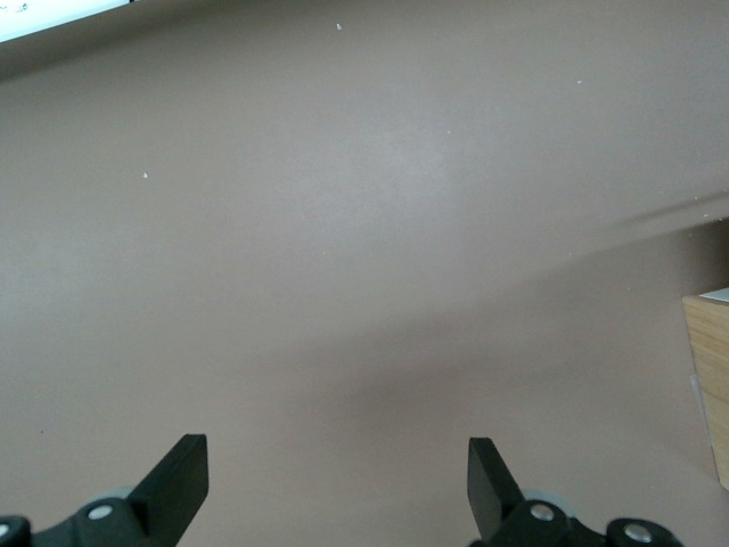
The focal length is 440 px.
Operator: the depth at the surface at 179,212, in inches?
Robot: ~23 in
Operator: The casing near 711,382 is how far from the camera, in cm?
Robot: ~53 cm
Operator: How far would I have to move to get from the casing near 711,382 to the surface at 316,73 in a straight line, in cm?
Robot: ~61 cm
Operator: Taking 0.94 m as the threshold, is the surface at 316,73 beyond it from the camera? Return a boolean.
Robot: false
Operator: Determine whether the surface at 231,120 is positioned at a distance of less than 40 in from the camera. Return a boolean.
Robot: true
